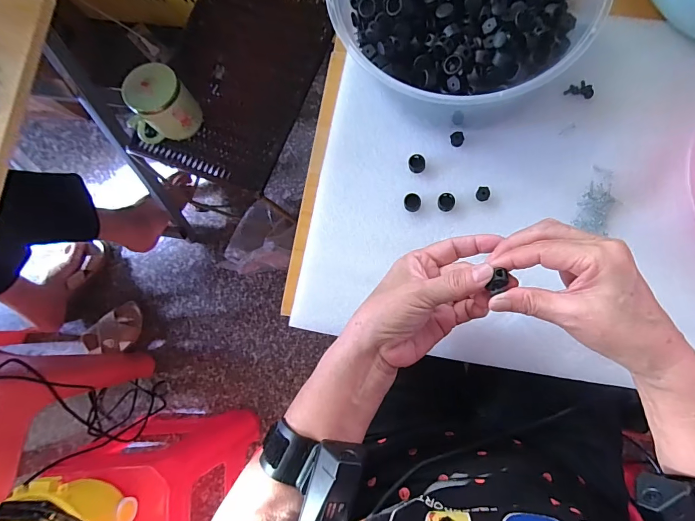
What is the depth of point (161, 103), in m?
0.552
